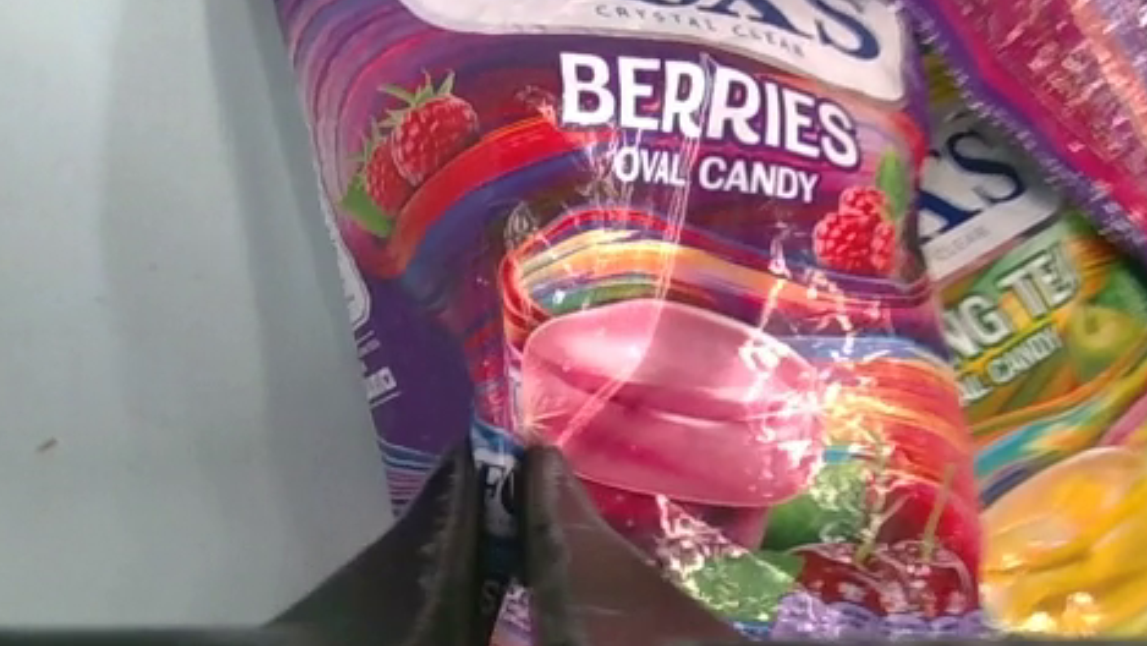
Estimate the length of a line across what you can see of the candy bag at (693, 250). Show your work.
Real size ≈ 9.4 cm
Endpoints: (367, 293), (913, 222)
Size in the image = sqrt((913 - 367)^2 + (293 - 222)^2) = 551 px
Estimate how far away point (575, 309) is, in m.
0.144
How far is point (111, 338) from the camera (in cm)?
16.1
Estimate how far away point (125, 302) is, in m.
0.162
